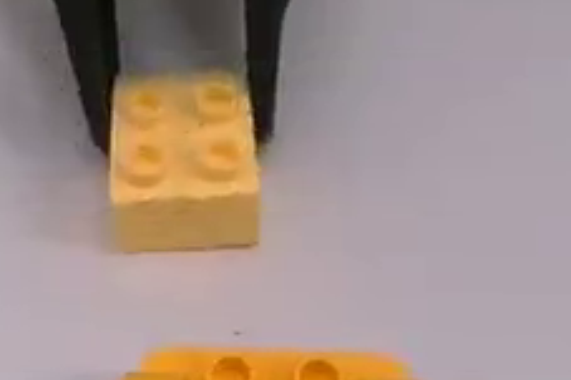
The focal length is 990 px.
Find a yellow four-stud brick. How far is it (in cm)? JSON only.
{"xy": [187, 202], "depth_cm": 21.2}
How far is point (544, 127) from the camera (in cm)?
25.4
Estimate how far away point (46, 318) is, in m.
0.21
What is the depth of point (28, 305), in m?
0.21
